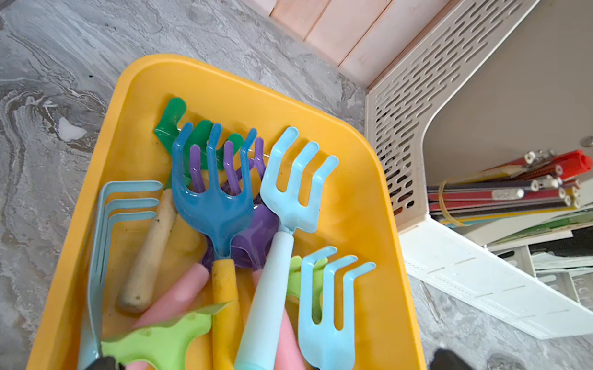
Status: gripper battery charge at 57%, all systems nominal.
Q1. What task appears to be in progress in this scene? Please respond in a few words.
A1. Sorting or picking up hand rakes

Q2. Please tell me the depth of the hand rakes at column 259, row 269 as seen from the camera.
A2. ~22.8 centimeters

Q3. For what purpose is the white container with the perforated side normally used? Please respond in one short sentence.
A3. It is normally used to hold and organise documents or stationery upright.

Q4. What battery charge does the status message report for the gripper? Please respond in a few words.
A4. 57%

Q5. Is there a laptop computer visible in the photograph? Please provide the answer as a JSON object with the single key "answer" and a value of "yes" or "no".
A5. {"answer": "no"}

